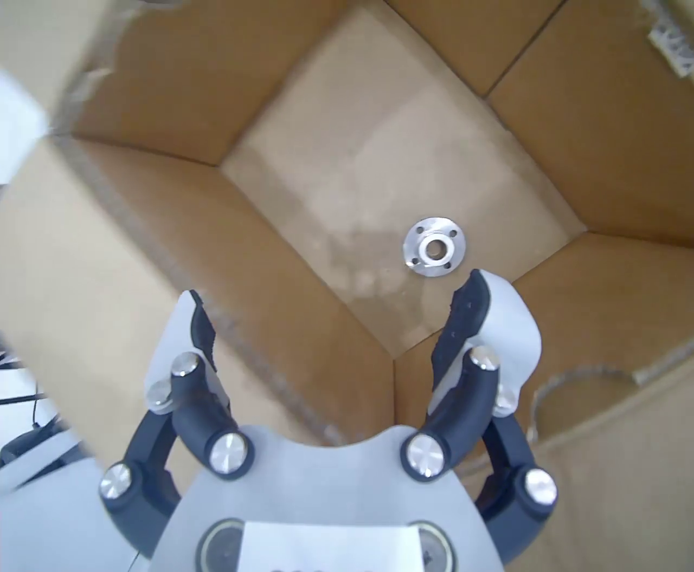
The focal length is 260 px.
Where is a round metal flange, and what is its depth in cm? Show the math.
Location: (435, 245)
Edge pixels: (403, 247), (465, 247)
Size in pixels = 465 − 403 = 62 px
True size ≈ 5.8 cm
Depth = focal length × true size / size in pixels = 260 × 5.8 / 62 = 24.3 cm
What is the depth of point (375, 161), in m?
0.241
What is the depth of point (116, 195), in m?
0.142
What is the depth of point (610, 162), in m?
0.140
